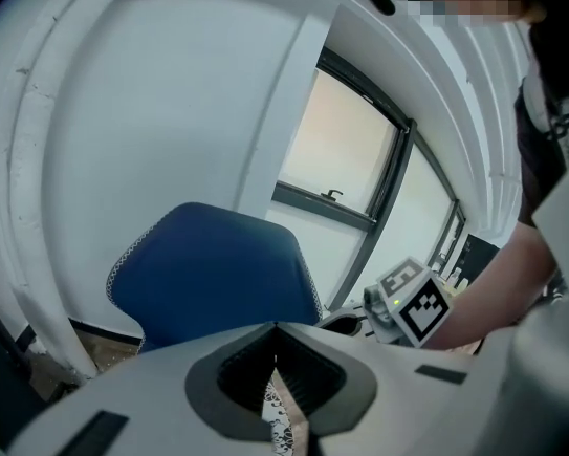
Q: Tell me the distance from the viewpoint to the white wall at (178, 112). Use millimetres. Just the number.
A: 319
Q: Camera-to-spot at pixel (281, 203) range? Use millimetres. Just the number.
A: 740
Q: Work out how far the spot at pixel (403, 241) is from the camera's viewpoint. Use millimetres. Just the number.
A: 1198
